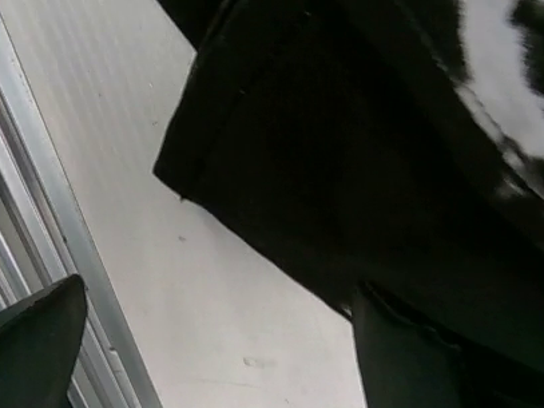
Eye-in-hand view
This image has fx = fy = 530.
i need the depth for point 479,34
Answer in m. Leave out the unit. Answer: 0.107
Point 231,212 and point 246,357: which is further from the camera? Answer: point 246,357
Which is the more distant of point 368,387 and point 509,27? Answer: point 368,387
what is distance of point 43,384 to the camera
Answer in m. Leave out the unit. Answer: 0.116
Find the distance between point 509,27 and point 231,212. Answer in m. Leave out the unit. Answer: 0.092
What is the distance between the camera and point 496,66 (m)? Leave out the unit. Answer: 0.110
